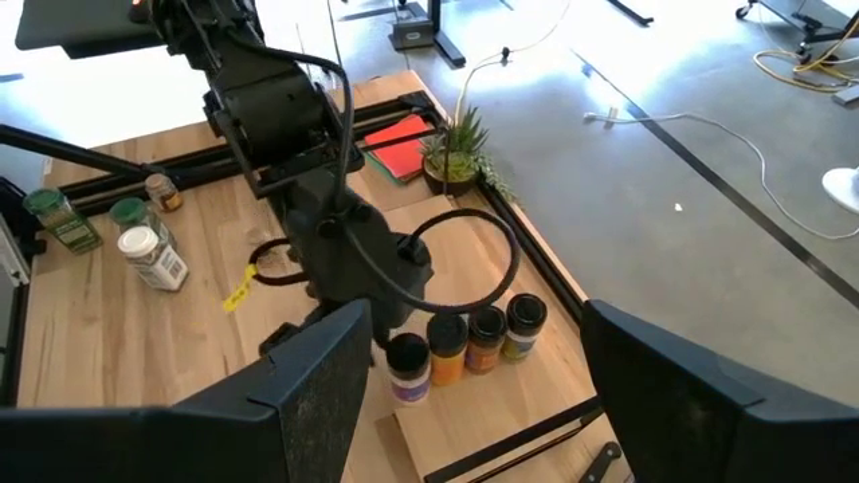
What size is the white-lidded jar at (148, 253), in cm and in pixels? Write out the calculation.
Real size ~ 10.9 cm
Endpoints: (128, 230), (179, 287)
Apparent size = sqrt((179 - 128)**2 + (287 - 230)**2) = 76 px
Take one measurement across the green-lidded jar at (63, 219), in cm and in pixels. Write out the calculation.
Real size ~ 4.7 cm
Endpoints: (51, 232), (74, 209)
Apparent size = sqrt((74 - 51)**2 + (232 - 209)**2) = 33 px
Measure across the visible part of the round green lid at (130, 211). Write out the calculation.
Real size ~ 5.0 cm
Endpoints: (109, 211), (145, 211)
Apparent size = 145 - 109 = 36 px
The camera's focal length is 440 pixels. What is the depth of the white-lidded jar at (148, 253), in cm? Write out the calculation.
Depth = focal length * real size / apparent size = 440 * 10.9 / 76 = 63.1 cm
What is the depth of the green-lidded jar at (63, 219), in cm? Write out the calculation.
Depth = focal length * real size / apparent size = 440 * 4.7 / 33 = 62.7 cm
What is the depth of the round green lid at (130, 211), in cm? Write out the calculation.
Depth = focal length * real size / apparent size = 440 * 5.0 / 36 = 61.1 cm
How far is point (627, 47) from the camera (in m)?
2.686
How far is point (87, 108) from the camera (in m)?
2.021
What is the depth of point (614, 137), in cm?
215.7
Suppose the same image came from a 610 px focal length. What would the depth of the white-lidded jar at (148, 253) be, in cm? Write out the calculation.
Depth = focal length * real size / apparent size = 610 * 10.9 / 76 = 87.5 cm
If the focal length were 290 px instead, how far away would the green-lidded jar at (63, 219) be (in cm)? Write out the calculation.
Depth = focal length * real size / apparent size = 290 * 4.7 / 33 = 41.3 cm
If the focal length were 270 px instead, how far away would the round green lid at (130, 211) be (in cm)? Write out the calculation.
Depth = focal length * real size / apparent size = 270 * 5.0 / 36 = 37.5 cm
